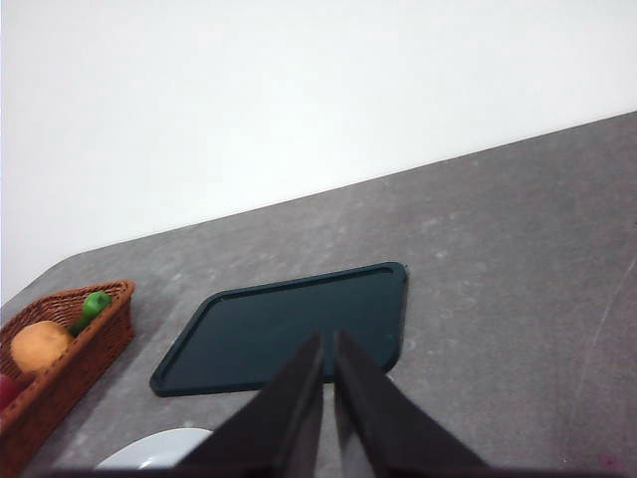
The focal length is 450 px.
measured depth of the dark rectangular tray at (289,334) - 465 millimeters
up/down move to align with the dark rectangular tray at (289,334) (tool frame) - 189 millimeters down
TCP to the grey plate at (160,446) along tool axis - 186 millimeters
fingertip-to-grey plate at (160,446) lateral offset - 140 millimeters to the left
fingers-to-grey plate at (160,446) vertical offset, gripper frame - 229 millimeters down
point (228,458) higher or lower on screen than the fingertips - lower
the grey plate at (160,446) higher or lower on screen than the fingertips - lower
